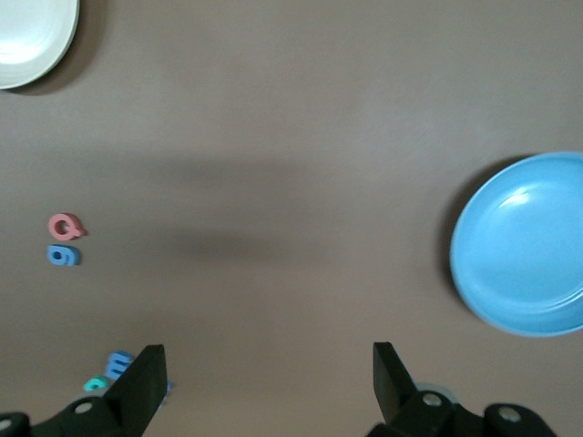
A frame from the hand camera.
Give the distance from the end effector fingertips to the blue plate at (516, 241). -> The blue plate sits 34.0 centimeters from the gripper's fingertips.
